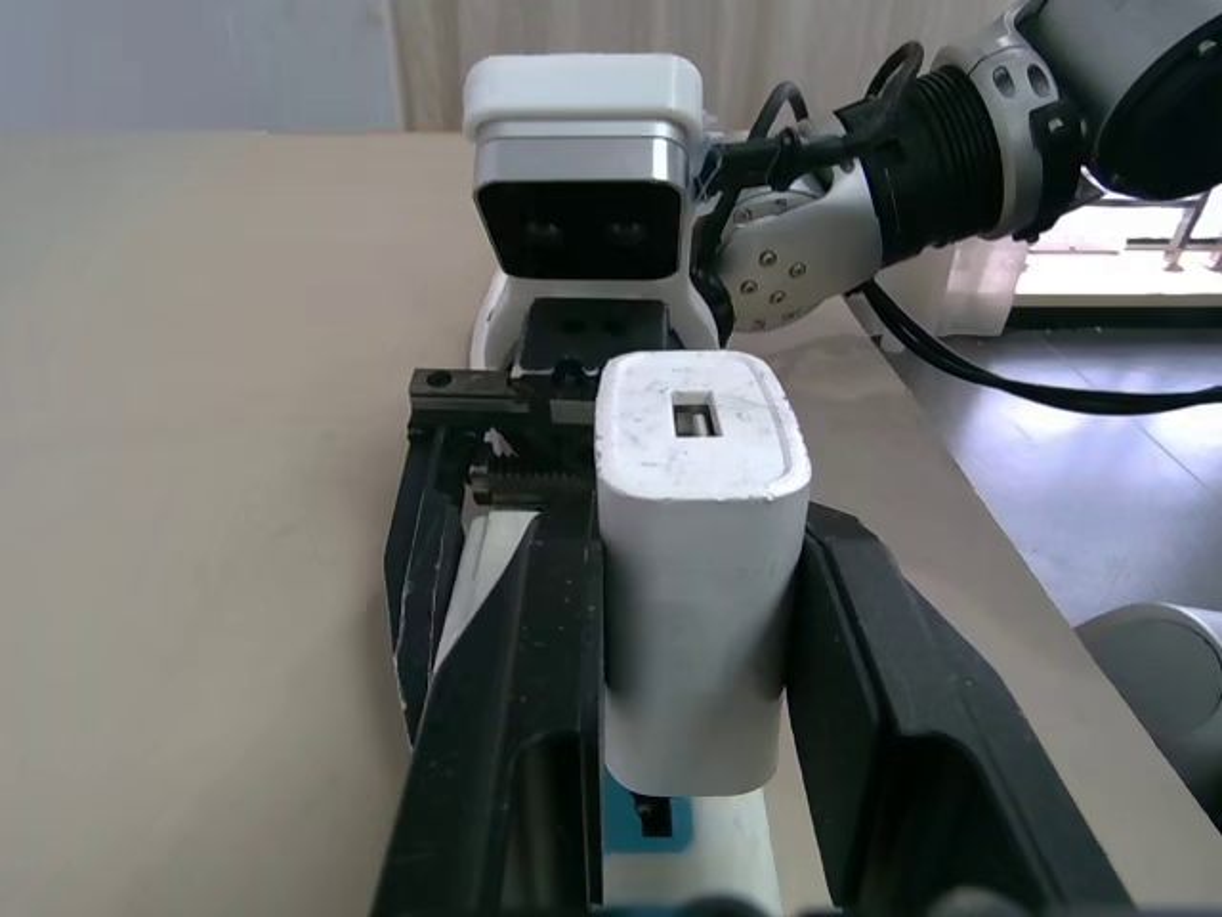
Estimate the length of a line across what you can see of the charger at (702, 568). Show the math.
Physical span ~ 5.8 cm
Endpoints: (702, 350), (702, 795)
Span in pixels = 795 - 350 = 445 px
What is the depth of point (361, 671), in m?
0.184
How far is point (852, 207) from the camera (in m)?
0.244
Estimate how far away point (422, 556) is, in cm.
17.0
